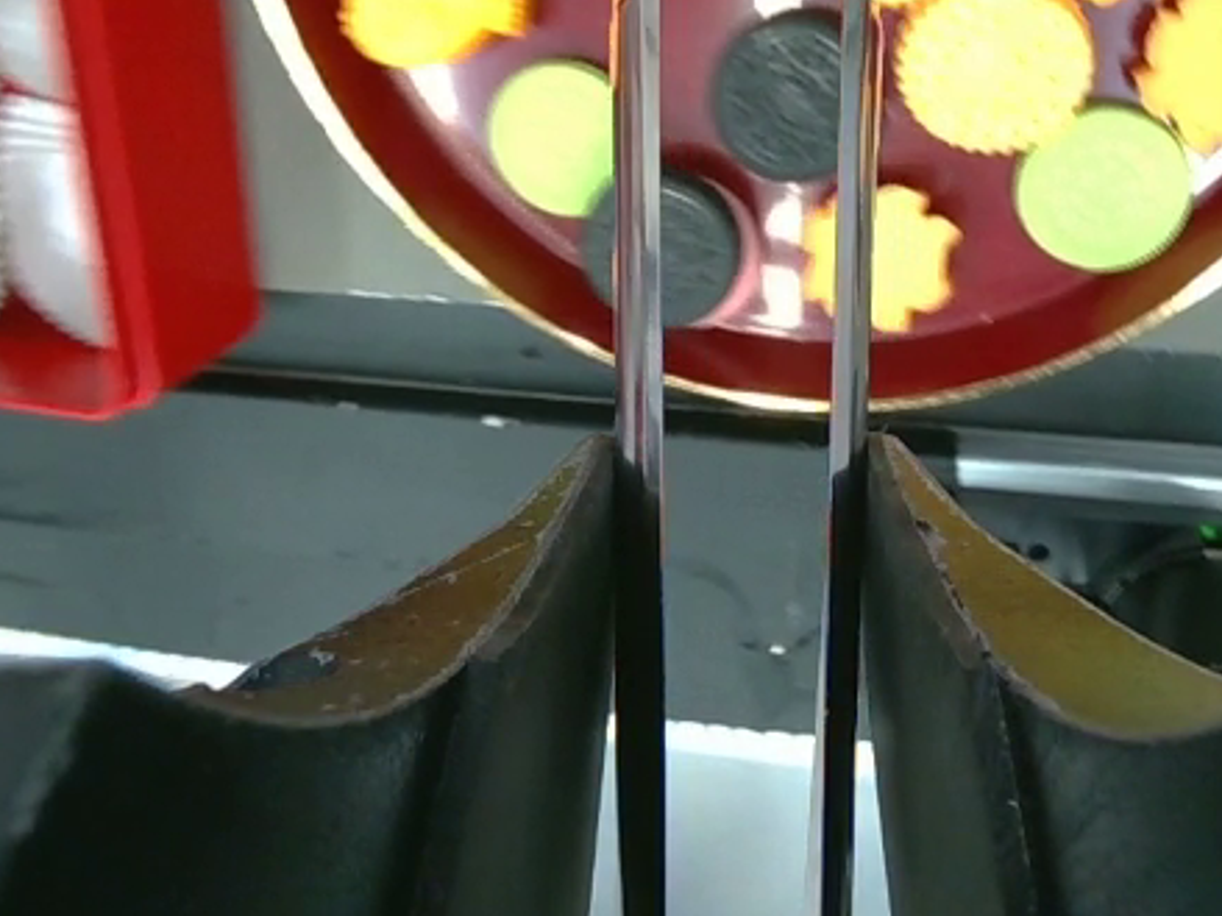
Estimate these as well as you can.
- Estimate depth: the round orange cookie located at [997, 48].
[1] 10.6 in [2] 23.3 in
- [1] 10.6 in
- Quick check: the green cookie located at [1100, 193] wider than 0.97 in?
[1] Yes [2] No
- [1] Yes
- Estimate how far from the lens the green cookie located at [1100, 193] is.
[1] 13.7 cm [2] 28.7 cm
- [2] 28.7 cm
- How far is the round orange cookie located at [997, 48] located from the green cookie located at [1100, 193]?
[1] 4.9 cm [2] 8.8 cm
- [1] 4.9 cm
